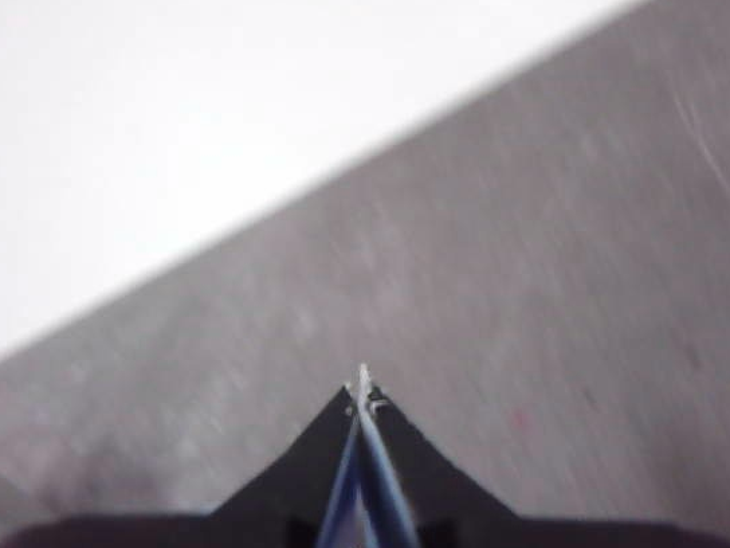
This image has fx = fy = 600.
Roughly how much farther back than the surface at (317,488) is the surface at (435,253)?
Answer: 42 cm.
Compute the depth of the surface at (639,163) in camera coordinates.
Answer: 45 cm.
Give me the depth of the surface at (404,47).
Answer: 73 cm.
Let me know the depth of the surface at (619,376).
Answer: 31 cm.
